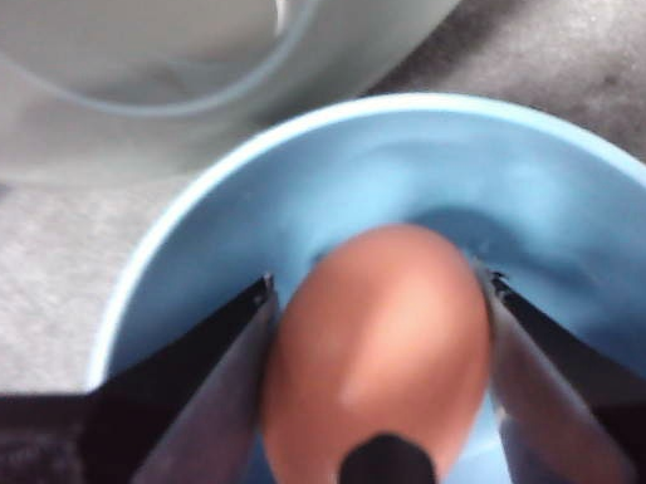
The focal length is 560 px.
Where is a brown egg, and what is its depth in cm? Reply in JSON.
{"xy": [381, 351], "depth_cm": 9.8}
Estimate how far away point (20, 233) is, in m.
0.17
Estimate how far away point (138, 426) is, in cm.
6.9
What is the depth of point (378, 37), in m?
0.14
